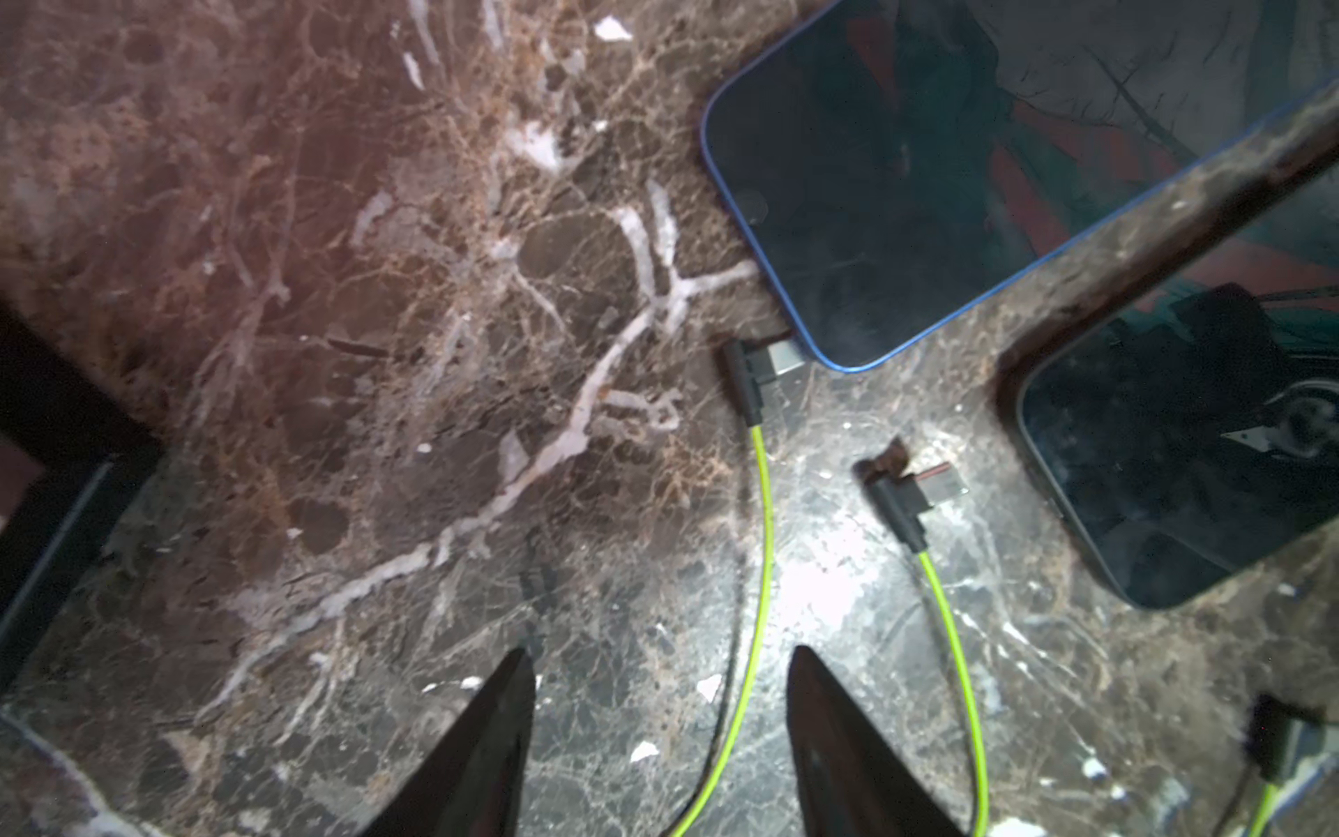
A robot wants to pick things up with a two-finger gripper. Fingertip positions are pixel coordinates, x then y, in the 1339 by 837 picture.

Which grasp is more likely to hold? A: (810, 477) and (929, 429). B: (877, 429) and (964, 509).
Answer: B

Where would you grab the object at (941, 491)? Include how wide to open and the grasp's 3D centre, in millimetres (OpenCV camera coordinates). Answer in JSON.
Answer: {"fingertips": [[894, 643], [985, 606]], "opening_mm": 25, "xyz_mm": [77, 56, 128]}

